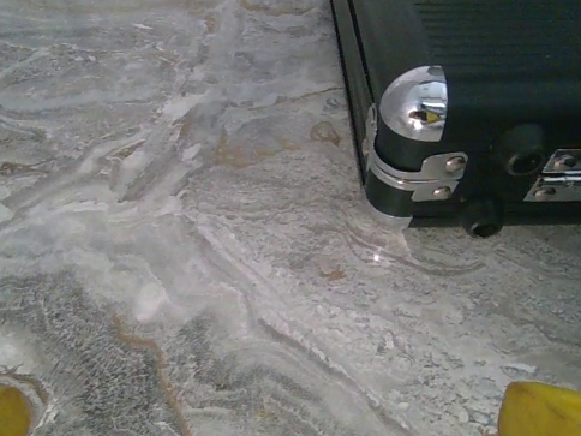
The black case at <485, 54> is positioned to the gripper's right.
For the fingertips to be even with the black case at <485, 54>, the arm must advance 3 in.
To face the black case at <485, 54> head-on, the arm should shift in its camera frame up.
